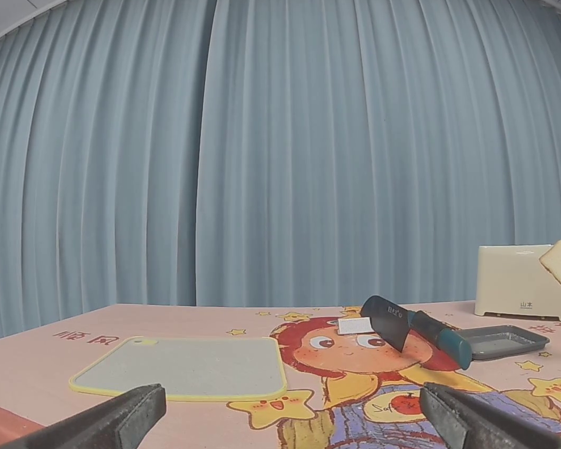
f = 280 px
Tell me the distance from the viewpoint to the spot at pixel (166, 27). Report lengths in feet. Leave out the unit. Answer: 4.4
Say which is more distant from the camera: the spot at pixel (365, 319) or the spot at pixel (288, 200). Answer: spot at pixel (288, 200)
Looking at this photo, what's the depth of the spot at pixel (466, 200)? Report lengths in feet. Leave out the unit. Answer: 4.0
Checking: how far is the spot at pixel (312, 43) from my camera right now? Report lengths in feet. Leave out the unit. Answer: 4.3
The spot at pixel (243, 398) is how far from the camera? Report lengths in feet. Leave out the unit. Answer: 0.8
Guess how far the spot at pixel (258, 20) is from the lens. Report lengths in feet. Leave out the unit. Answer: 4.4
